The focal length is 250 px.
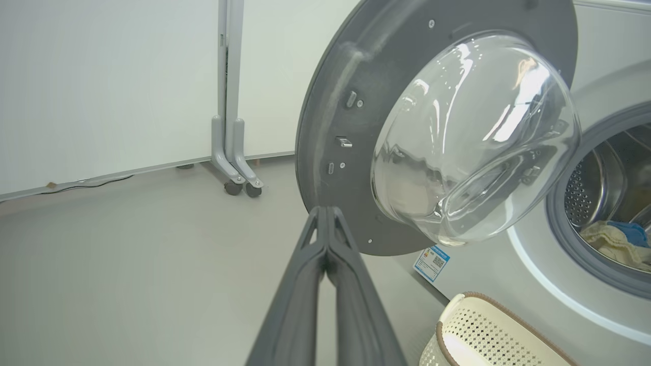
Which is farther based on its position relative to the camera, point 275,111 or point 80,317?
point 275,111

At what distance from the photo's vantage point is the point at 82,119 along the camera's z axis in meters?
0.672

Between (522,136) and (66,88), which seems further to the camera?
(66,88)

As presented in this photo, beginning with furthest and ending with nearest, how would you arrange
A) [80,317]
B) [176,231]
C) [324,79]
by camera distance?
[176,231], [80,317], [324,79]

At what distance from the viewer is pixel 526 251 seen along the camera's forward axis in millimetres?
514

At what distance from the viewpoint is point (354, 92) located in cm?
25.4

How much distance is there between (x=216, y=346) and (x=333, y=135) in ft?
1.628

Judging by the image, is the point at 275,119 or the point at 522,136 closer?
the point at 522,136

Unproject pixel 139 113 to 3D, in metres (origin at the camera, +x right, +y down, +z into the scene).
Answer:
(-0.566, -0.199, 0.744)

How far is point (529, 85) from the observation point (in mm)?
250

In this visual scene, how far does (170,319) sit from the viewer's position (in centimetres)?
51.5

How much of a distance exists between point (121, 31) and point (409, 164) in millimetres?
805

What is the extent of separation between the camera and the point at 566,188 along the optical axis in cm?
45.5

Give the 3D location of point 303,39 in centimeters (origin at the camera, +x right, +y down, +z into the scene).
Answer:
(-7.5, -48.6, 86.5)

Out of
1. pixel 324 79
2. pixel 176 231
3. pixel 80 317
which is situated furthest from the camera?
pixel 176 231

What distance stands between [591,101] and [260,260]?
783 mm

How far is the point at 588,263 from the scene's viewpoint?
437mm

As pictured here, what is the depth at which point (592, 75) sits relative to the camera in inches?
14.80

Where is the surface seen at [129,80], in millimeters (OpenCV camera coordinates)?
(-556, -278, 687)

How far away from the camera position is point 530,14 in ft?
0.881

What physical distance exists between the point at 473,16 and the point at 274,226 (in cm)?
72.8

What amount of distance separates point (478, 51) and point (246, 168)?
80.8 cm

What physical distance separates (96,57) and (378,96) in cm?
78.2
